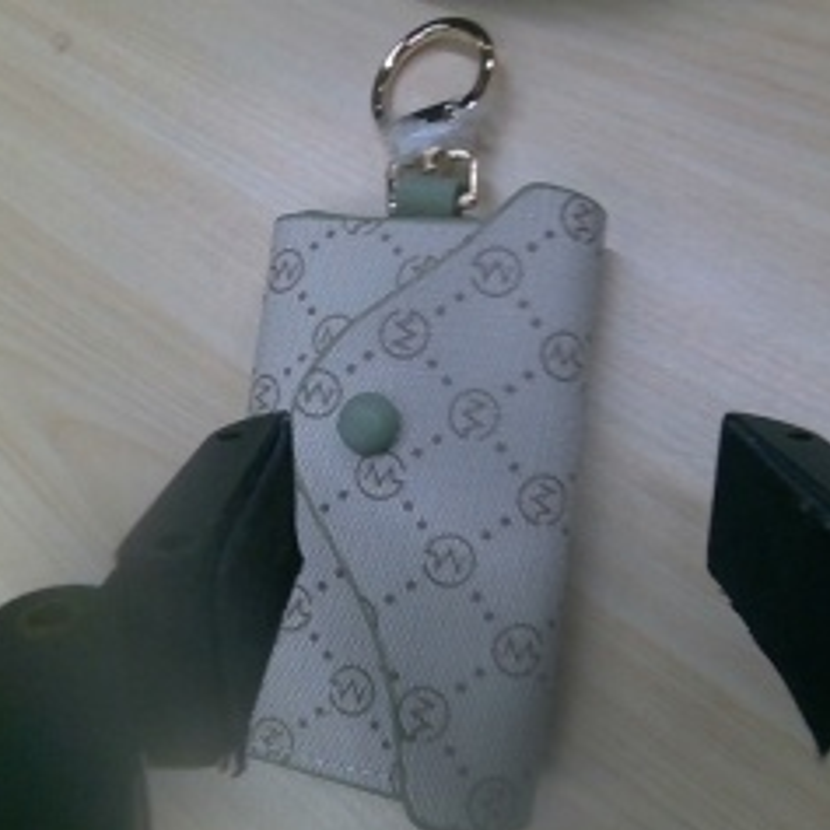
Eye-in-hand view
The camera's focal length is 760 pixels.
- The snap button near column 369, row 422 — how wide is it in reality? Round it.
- About 1 cm, judging by the image.
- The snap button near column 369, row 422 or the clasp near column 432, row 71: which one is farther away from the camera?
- Probably the clasp.
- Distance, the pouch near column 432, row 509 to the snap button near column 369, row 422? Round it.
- 2 cm or so.
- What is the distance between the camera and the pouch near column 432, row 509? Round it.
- It's 12 cm away.
